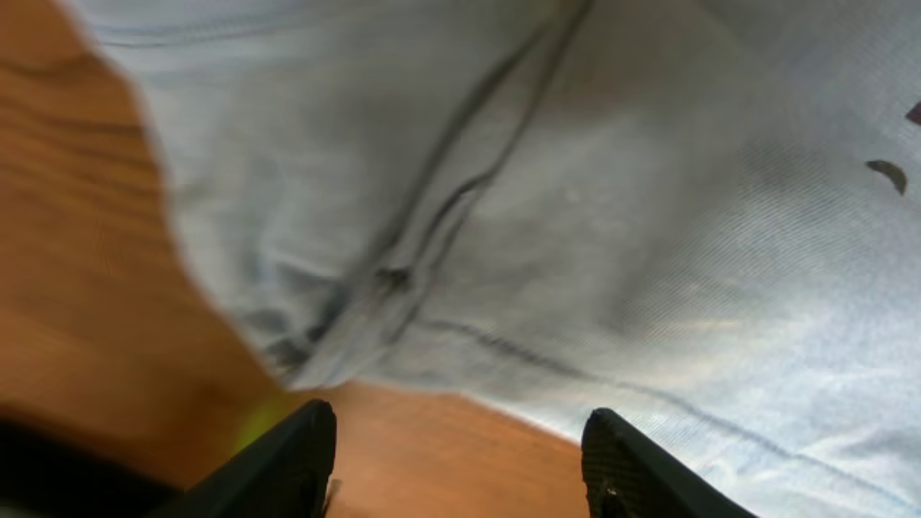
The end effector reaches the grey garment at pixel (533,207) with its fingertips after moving 2 cm right, 4 cm up and 3 cm forward.
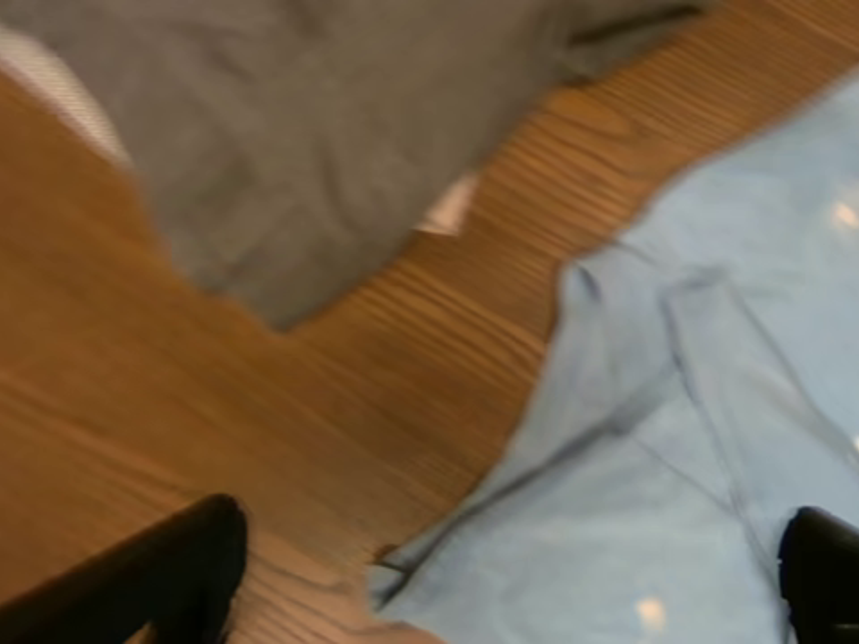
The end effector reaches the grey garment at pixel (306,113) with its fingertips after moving 9 cm left, 4 cm up and 18 cm forward.
